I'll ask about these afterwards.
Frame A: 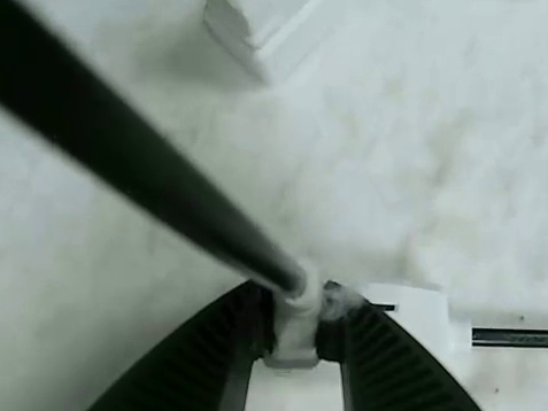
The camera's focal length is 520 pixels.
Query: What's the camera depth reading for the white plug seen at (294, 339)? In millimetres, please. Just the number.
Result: 121
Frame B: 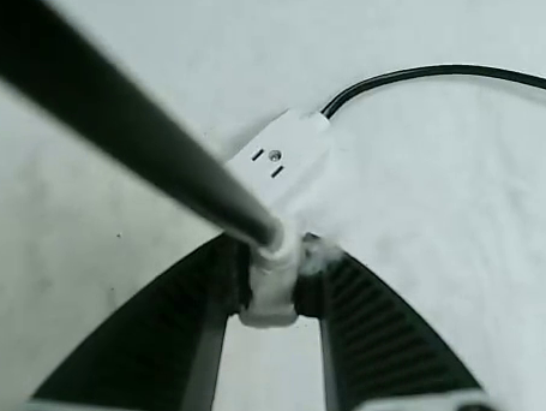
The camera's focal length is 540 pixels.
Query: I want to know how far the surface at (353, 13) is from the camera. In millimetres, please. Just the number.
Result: 283
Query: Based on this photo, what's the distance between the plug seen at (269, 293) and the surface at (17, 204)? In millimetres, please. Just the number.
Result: 189
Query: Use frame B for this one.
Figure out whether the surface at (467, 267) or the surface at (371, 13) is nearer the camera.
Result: surface at (467, 267)
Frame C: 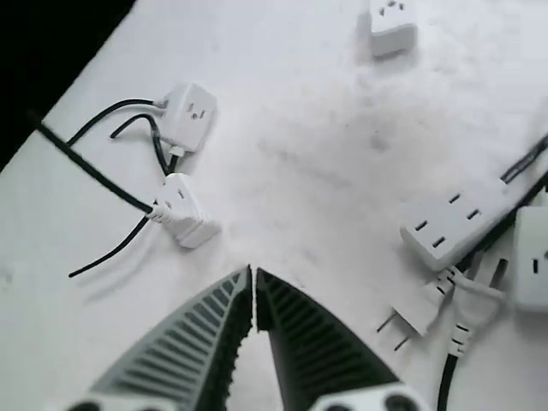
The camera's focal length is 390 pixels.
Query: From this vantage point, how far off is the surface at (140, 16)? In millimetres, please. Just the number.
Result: 402
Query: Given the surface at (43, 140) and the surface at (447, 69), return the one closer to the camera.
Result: surface at (447, 69)
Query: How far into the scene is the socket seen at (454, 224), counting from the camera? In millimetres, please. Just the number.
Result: 193
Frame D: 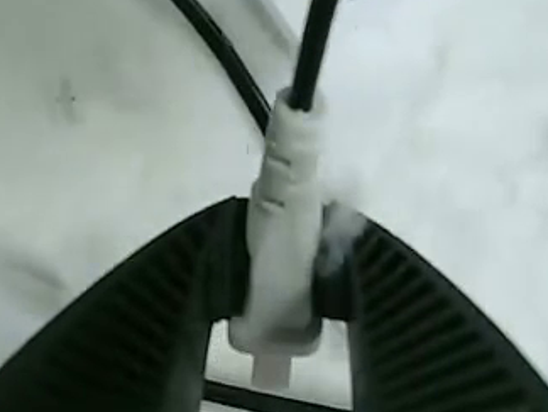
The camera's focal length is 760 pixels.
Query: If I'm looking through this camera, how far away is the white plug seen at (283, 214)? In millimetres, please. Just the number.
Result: 122
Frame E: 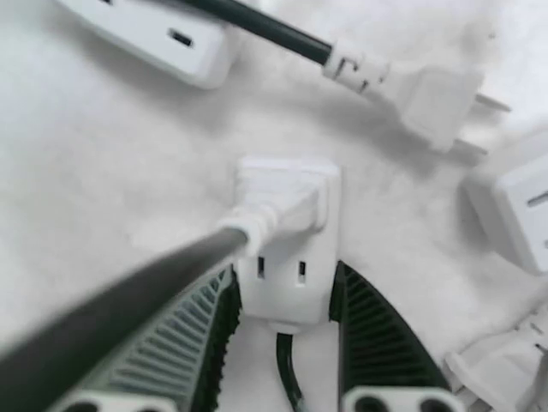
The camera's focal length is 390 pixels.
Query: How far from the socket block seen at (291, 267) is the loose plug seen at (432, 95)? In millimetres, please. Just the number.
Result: 58
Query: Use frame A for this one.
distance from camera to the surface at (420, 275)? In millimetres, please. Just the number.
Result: 161
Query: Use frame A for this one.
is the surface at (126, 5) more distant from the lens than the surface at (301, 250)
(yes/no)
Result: yes
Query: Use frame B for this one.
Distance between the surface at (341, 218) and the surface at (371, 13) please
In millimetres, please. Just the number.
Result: 115
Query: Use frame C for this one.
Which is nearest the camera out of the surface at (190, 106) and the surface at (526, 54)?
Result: surface at (526, 54)
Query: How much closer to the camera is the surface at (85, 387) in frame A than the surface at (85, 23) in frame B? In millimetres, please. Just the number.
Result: 134
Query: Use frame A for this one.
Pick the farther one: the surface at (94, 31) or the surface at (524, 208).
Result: surface at (94, 31)
